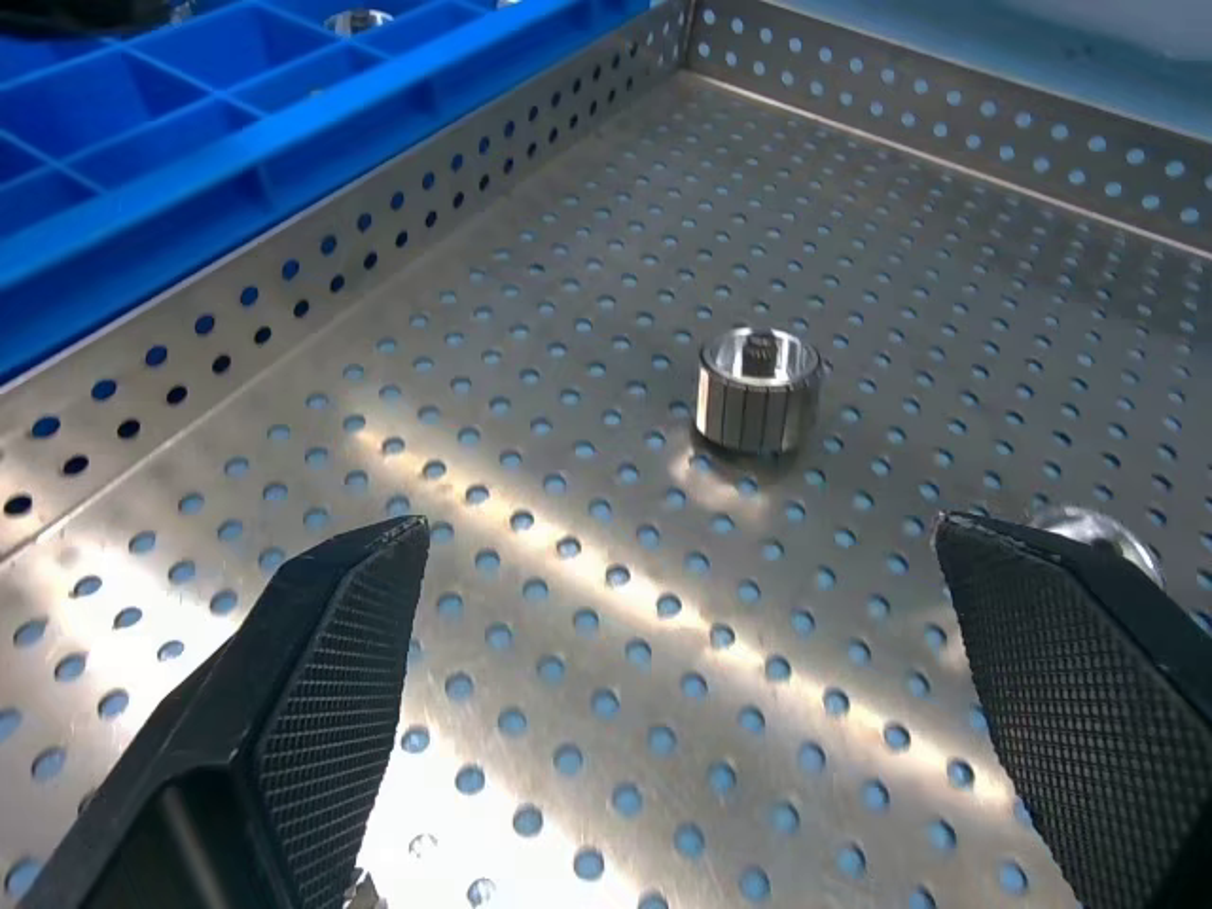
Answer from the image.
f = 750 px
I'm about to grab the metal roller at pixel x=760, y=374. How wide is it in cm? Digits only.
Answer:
3.6
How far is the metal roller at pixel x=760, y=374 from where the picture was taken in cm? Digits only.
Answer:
23.0
